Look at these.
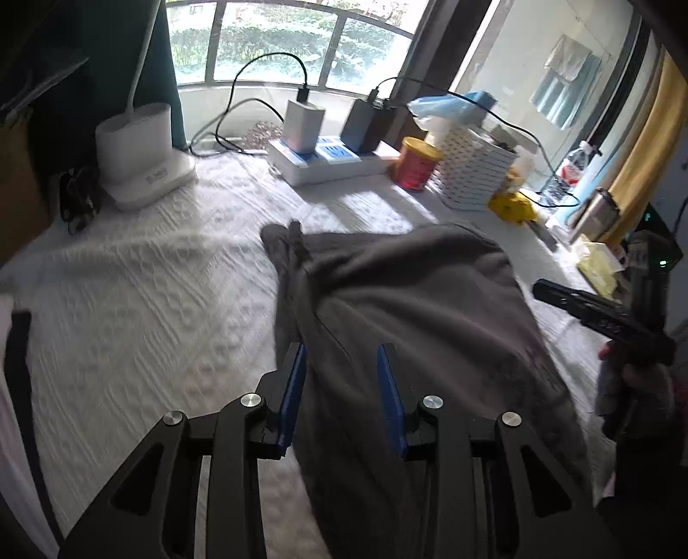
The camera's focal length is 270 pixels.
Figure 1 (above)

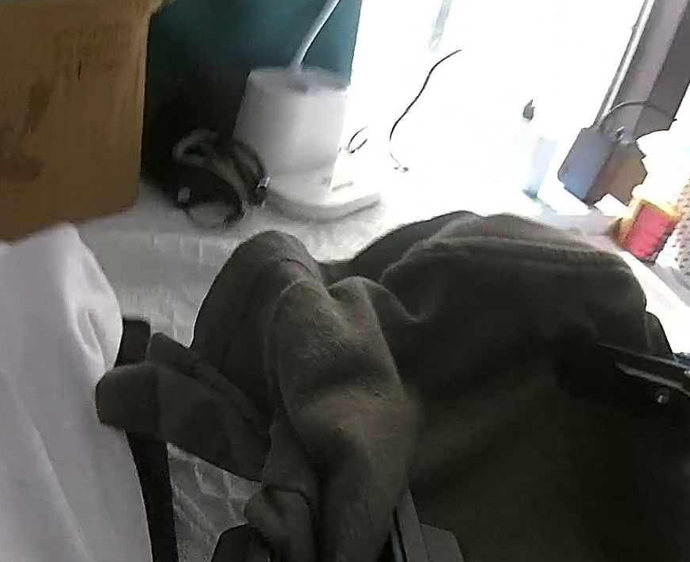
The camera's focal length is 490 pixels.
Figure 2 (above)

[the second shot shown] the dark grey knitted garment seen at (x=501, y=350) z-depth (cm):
13.8
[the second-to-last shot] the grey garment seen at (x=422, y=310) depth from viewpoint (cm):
18.3
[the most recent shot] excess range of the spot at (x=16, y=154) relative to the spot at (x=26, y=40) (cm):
2.5
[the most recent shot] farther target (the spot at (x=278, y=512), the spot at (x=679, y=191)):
spot at (x=679, y=191)
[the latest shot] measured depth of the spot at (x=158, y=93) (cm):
26.8
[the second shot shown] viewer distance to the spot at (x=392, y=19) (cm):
41.4
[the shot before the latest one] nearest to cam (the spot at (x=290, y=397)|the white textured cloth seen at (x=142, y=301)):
spot at (x=290, y=397)
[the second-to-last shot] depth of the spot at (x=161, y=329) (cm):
13.8
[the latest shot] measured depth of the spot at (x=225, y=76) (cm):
27.2
